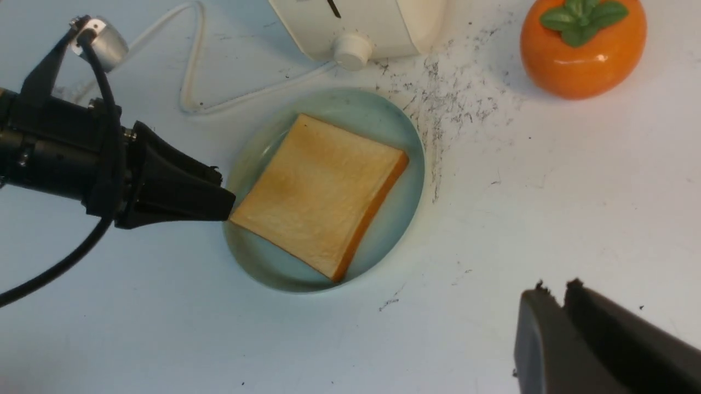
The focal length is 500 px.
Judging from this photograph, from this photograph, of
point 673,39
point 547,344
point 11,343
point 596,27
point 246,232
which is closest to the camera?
point 547,344

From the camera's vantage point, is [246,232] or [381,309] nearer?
[381,309]

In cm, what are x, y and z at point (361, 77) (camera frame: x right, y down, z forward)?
(0.0, -12.1, 46.6)

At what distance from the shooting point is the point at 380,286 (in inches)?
14.86

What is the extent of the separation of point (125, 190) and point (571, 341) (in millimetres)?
305

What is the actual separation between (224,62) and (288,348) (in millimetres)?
329

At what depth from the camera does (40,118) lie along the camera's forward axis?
30.5cm

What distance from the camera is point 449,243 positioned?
1.212 ft

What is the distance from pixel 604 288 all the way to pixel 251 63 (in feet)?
1.326

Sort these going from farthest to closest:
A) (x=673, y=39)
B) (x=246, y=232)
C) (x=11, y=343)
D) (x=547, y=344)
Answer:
(x=11, y=343) → (x=246, y=232) → (x=673, y=39) → (x=547, y=344)

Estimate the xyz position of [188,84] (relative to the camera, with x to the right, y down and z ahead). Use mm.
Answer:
(-193, -136, 557)

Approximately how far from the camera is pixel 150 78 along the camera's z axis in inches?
23.27

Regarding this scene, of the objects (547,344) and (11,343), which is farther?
(11,343)

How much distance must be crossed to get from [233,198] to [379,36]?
17.5cm

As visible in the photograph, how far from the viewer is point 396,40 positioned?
15.92 inches

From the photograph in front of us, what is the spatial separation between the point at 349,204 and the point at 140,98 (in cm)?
33.7

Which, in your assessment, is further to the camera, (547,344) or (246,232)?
(246,232)

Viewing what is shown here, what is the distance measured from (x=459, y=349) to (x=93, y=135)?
27.8 centimetres

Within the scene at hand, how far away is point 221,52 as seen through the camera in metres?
0.560

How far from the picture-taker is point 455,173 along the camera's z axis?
1.280 ft

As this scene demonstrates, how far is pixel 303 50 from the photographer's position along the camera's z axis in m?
0.444

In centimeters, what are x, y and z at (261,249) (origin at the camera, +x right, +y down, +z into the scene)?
(-8.6, 3.8, 42.8)

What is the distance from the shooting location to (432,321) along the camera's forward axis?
0.353 metres
